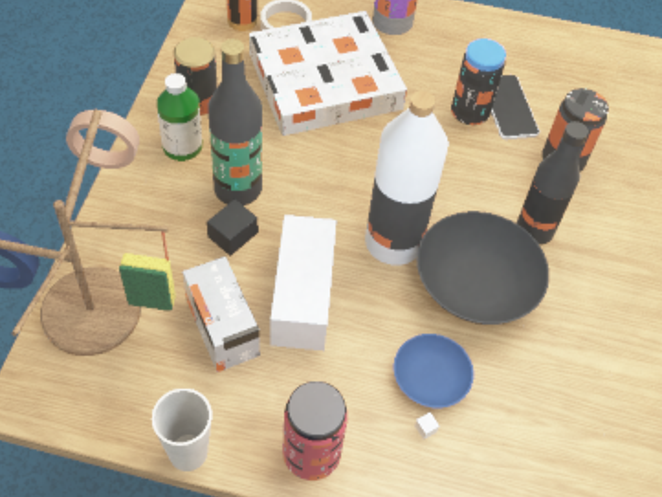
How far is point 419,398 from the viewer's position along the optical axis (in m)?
1.200

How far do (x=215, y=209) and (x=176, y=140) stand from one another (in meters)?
0.125

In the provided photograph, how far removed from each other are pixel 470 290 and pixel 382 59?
439 millimetres

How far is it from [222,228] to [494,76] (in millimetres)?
489

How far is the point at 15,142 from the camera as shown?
7.332 feet

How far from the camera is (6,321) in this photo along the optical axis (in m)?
1.957

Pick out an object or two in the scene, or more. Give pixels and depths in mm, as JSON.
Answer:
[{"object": "sponge", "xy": [147, 281], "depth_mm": 1115}, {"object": "cup", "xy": [184, 424], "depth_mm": 1139}]

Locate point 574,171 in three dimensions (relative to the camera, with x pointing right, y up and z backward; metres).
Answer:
(0.337, 0.107, -1.236)

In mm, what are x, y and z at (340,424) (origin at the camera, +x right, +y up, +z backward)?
(10, -200, -1037)

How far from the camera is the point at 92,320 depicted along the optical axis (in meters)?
1.231

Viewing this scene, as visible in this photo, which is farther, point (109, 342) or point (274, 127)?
point (274, 127)

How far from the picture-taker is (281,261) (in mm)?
1230

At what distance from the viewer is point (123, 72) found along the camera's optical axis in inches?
94.11

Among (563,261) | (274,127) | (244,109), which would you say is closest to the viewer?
(244,109)

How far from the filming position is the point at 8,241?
1152mm

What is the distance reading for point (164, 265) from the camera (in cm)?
110.4

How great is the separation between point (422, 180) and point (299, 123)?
348mm
